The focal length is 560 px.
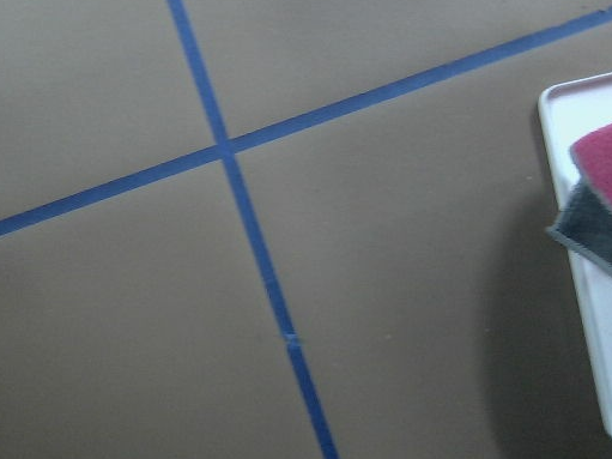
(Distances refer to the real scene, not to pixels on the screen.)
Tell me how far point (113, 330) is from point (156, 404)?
0.057 m

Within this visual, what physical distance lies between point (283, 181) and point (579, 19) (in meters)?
0.223

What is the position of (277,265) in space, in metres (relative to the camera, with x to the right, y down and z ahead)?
(-0.019, 0.024, 0.369)

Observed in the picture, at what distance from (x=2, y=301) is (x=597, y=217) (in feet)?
1.214

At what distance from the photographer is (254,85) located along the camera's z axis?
1.192 ft

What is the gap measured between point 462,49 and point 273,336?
0.744 ft

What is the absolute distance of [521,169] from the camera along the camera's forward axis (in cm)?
37.2

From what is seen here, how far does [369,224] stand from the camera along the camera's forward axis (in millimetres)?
370

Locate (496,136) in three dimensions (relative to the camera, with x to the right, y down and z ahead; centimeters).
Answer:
(12.6, -6.2, 37.0)

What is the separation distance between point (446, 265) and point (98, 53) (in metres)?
0.268

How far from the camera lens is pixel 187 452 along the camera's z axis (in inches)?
14.61

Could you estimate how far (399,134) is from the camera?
1.208 feet

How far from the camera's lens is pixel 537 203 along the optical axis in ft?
1.224

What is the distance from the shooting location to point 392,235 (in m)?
0.371

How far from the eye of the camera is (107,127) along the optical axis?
36.1 cm

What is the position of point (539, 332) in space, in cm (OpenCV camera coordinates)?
(15.5, 6.8, 37.7)

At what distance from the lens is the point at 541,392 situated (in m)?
0.378

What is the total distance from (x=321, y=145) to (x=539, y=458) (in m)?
0.255
